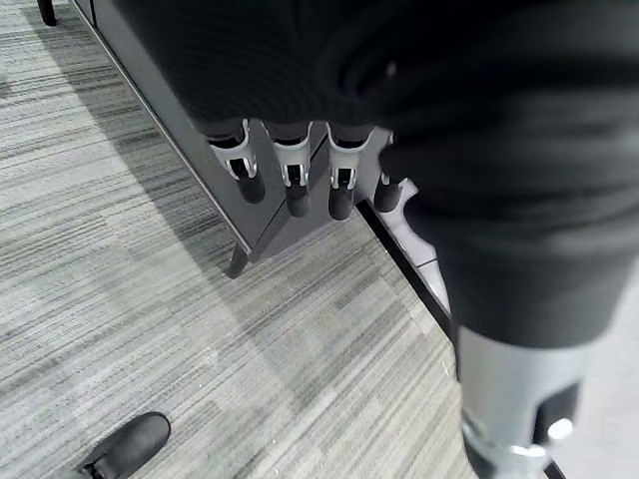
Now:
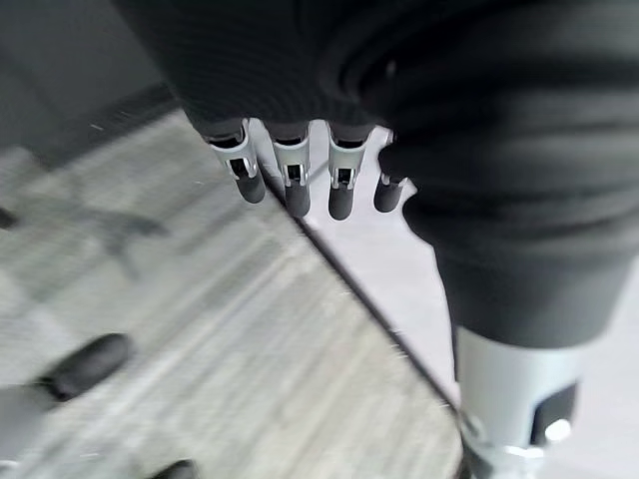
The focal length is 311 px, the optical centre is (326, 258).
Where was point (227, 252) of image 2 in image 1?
[369, 313]
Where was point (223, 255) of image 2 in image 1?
[366, 315]
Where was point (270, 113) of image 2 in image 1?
on the gripper
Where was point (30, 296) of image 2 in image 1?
[243, 330]
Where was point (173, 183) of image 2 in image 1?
[336, 252]
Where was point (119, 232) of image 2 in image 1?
[301, 287]
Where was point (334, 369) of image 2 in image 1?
[449, 438]
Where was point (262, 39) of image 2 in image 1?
on the gripper
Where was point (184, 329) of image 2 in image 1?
[337, 375]
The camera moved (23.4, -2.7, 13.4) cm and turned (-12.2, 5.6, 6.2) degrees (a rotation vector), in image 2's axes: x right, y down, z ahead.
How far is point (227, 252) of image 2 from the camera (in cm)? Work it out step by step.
Match in image 1: (369, 313)
Lens distortion: small
With the camera's turn undone = (369, 313) rotated by (12.2, -5.6, -6.2) degrees = (340, 243)
Shift in x = 340 - 227 = 113 px
Pixels from centre = 340 - 326 = 14 px
Depth = (focal length · move right - pixels from centre · move ahead) / shift = (311 · 23.4 - 14 · 13.4) / 113 = (7277.4 - 187.6) / 113 = 7089.8 / 113 = 62.7 cm
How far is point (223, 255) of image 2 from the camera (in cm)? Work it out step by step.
Match in image 1: (366, 315)
Lens distortion: small
With the camera's turn undone = (366, 315) rotated by (12.2, -5.6, -6.2) degrees = (337, 245)
Shift in x = 337 - 223 = 114 px
Pixels from centre = 337 - 326 = 11 px
Depth = (focal length · move right - pixels from centre · move ahead) / shift = (311 · 23.4 - 11 · 13.4) / 114 = (7277.4 - 147.4) / 114 = 7130 / 114 = 62.5 cm
